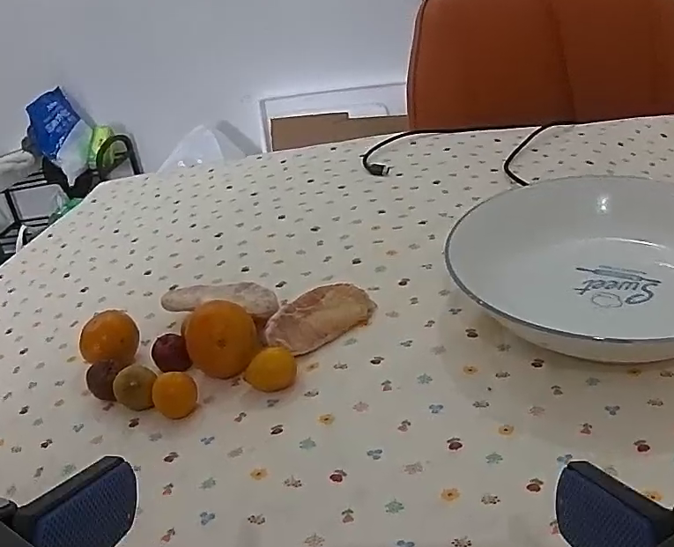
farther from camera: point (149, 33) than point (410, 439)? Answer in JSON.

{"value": true}

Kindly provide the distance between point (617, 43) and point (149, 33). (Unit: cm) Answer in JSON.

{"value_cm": 154.2}

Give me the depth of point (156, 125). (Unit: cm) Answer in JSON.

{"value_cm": 206.6}

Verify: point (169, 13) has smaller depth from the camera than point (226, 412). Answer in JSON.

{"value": false}

